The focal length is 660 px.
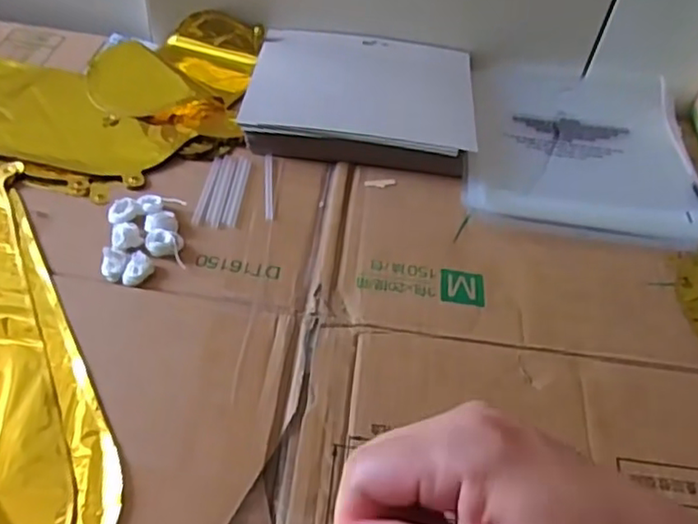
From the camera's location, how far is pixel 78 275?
483 millimetres

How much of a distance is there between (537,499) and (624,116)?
580 mm

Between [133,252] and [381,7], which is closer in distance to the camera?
[133,252]

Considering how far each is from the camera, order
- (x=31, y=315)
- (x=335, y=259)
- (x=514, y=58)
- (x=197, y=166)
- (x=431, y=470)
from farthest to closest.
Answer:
(x=514, y=58)
(x=197, y=166)
(x=335, y=259)
(x=31, y=315)
(x=431, y=470)

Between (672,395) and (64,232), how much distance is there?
0.464m

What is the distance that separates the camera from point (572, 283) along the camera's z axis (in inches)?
20.81

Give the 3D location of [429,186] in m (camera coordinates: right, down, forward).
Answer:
(0.071, -0.067, 0.587)

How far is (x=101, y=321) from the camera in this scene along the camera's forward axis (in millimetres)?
455

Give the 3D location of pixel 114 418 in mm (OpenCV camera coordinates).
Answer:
(-144, 96, 404)

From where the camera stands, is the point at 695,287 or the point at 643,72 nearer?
the point at 695,287

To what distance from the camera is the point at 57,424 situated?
40.0 centimetres

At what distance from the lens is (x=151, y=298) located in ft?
1.557

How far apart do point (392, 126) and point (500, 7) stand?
23.5 centimetres

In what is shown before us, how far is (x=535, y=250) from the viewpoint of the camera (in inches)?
21.66

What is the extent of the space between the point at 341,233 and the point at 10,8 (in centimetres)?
70.7

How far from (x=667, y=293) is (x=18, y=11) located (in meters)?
0.921

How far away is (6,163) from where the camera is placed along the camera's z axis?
55.3cm

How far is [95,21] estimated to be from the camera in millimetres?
963

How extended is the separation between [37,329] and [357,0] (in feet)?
1.711

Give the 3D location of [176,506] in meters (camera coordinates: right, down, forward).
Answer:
(-0.098, 0.139, 0.375)

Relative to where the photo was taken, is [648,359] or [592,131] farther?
[592,131]

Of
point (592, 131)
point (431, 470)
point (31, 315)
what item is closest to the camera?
point (431, 470)

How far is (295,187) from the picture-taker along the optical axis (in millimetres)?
574
